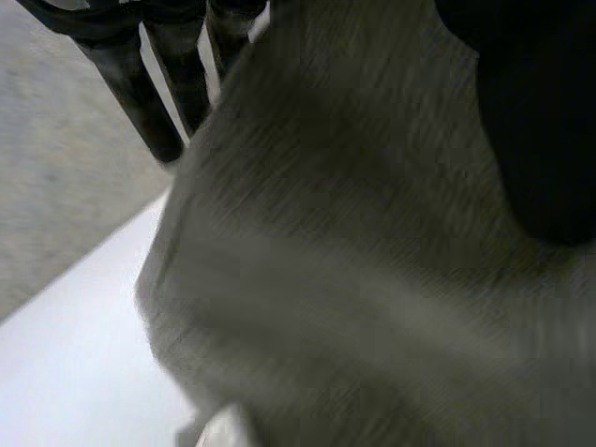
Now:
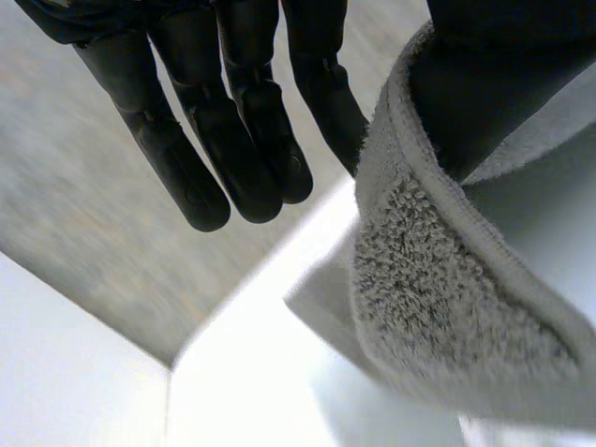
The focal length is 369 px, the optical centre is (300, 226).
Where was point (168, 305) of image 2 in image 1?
out of view
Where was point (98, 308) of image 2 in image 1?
out of view
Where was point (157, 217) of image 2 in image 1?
out of view
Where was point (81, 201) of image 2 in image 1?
out of view
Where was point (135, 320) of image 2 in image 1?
out of view
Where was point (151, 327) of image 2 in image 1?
out of view
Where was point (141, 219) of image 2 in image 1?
out of view
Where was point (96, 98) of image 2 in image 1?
out of view
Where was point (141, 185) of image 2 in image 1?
out of view
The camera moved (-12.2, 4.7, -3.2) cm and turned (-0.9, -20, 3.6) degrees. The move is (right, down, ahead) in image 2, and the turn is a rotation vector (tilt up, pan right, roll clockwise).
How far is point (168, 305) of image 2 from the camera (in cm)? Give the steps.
Match in image 1: out of view, so can't triangulate
Depth ~ 55.8 cm
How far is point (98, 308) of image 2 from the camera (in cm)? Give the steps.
Match in image 1: out of view, so can't triangulate
Depth ~ 52.8 cm
